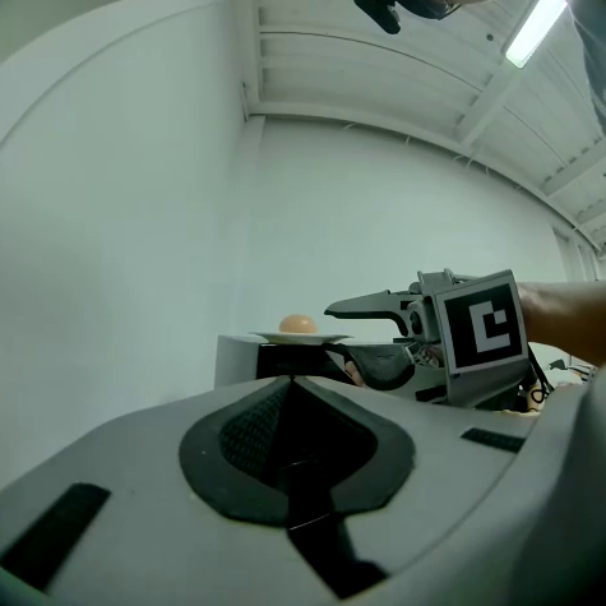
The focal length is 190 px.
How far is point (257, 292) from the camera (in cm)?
102.4
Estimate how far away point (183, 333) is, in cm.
66.9
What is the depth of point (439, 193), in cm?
122.1
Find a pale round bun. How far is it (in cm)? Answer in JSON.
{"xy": [295, 323], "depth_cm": 26.9}
